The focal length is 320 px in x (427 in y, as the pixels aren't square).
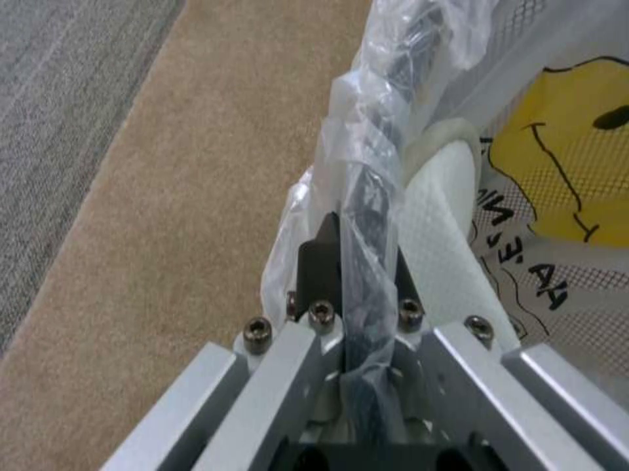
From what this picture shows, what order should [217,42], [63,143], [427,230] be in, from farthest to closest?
[217,42] → [63,143] → [427,230]

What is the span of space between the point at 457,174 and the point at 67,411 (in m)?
0.39

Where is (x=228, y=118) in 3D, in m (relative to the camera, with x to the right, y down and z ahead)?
(-0.128, -0.135, 0.476)

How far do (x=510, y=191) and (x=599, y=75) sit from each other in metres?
0.07

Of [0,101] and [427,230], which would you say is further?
[0,101]

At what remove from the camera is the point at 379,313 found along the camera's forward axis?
0.10 metres

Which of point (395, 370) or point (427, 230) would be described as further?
point (427, 230)

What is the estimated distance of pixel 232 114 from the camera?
47.9 centimetres

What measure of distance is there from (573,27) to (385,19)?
106 millimetres

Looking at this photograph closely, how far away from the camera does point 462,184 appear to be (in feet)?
0.54

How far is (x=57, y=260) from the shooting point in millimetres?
369

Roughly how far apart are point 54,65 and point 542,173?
0.63m

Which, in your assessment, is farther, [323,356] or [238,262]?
[238,262]

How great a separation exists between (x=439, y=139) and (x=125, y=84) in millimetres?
499

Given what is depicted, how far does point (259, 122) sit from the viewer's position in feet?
1.57

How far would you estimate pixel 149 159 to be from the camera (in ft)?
1.42

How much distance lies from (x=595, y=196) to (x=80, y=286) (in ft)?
1.55

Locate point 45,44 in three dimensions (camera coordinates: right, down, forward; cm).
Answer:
(-42.1, -22.7, 49.2)

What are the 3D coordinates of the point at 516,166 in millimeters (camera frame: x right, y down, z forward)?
(133, -35, 209)

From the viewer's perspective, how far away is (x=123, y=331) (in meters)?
0.35

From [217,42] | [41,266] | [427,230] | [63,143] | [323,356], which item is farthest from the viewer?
[217,42]

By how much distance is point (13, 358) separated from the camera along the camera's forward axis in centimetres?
32.8

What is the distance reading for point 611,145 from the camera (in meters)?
0.17
